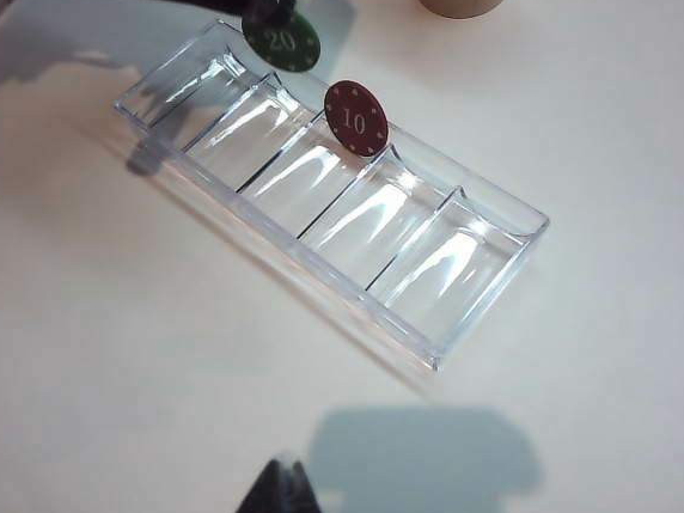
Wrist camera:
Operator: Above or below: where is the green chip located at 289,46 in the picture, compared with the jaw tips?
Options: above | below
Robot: above
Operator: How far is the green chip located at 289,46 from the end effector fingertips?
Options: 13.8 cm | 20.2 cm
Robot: 20.2 cm
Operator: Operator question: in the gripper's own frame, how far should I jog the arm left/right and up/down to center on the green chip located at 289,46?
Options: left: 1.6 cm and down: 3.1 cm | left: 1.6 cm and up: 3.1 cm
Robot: left: 1.6 cm and up: 3.1 cm
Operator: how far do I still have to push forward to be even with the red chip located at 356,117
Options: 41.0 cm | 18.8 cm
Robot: 18.8 cm
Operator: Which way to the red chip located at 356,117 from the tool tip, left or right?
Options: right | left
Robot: right
